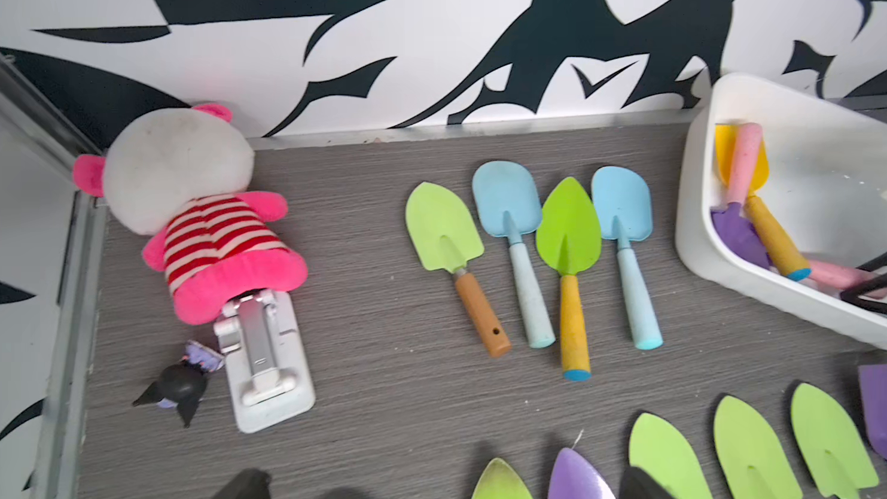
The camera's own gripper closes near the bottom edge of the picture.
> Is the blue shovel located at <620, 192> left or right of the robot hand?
That's right.
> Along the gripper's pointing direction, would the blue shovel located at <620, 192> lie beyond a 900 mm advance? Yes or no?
No
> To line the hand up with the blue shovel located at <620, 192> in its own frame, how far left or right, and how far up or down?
Move the gripper 216 mm to the right and 50 mm down.
